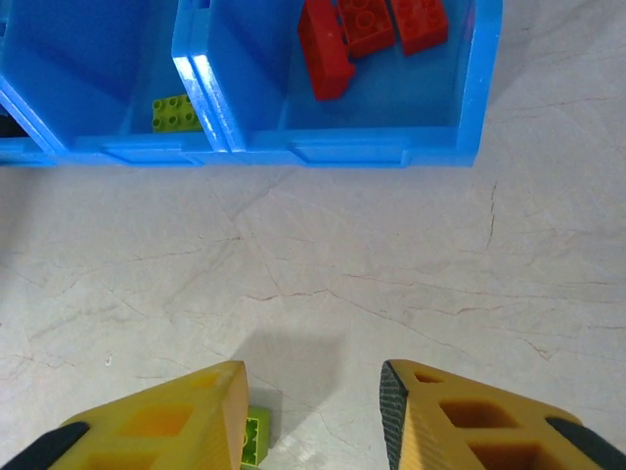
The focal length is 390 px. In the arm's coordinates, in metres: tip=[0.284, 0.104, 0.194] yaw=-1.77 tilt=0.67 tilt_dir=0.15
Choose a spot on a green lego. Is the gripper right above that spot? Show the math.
Green lego: pixel (255, 437)
Spot straight below the gripper: (382, 328)
Gap right in the picture ≈ -0.087 m
Gap up in the picture ≈ -0.073 m
Picture right, in the arm's axes = (cos(yaw), sin(yaw)) = (cos(-1.77), sin(-1.77)) = (-0.198, -0.980)
Picture up, in the arm's axes = (-sin(yaw), cos(yaw)) = (0.980, -0.198)
Move = gap right * picture right + gap up * picture up = -0.087 * (-0.198, -0.980) + (-0.073) * (0.980, -0.198) = (-0.054, 0.100) m
Target = tip + move = (0.284, 0.104) + (-0.054, 0.100) = (0.230, 0.204) m
Length of the move = sqrt((-0.054)^2 + 0.100^2) = 0.114 m
Lined up (within 0.02 m)? 0.114 >= 0.02, so no
